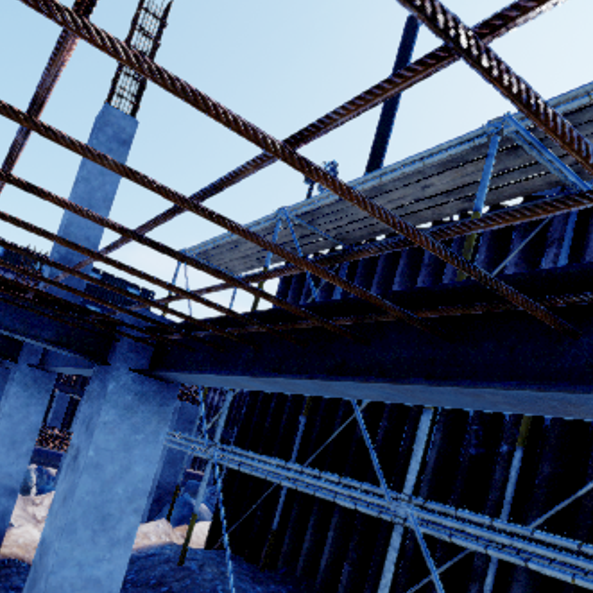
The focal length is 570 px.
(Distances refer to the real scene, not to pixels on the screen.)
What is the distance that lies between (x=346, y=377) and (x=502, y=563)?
16.3 ft

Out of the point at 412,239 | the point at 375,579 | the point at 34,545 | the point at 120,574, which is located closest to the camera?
the point at 412,239

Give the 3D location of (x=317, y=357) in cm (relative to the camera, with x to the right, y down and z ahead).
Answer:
(10, 31, 282)

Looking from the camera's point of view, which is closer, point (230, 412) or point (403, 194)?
point (403, 194)

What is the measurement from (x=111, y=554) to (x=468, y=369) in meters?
3.59

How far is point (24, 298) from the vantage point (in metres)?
3.85

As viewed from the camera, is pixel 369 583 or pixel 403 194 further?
pixel 403 194

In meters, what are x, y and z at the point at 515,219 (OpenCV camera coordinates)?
(0.46, -0.15, 1.32)

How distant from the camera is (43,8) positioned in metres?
0.99

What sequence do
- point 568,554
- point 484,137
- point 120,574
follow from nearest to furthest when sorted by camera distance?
point 568,554
point 120,574
point 484,137

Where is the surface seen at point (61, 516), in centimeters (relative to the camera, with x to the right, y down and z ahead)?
(-190, 178, 427)

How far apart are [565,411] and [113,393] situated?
3563mm

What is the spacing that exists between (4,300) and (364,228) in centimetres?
633

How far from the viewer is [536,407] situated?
1867 mm

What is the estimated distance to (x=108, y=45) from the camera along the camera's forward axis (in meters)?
1.04

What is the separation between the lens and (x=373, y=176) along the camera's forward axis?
25.9 ft

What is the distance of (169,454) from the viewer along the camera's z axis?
1495 cm

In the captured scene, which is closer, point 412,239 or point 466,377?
point 412,239

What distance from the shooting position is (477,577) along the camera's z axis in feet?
20.0

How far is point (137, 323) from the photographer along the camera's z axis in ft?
15.3

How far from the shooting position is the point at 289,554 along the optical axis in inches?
341

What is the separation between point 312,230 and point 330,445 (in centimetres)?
359

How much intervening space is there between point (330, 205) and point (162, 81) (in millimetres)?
8074
